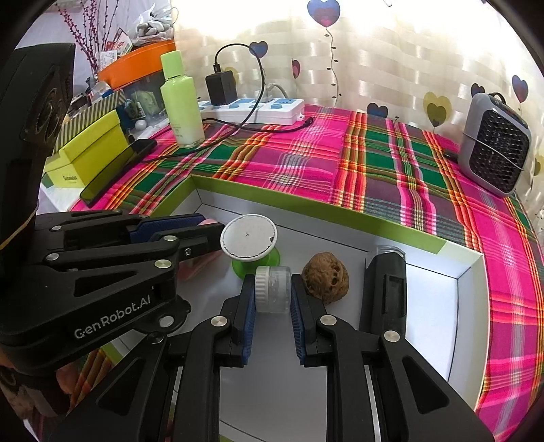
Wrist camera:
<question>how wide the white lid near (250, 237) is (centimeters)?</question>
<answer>Probably around 3.3 cm.</answer>
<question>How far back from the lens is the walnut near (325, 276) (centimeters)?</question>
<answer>Approximately 10.6 cm.</answer>
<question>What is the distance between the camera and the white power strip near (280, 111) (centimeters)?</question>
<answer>I'd say 28.2 cm.</answer>
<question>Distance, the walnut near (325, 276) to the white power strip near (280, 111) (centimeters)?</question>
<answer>Estimated: 26.9 cm.</answer>
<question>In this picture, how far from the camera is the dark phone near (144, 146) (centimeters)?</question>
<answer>Maybe 28.5 cm.</answer>
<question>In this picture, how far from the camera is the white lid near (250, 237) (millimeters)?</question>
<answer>It's about 120 mm away.</answer>
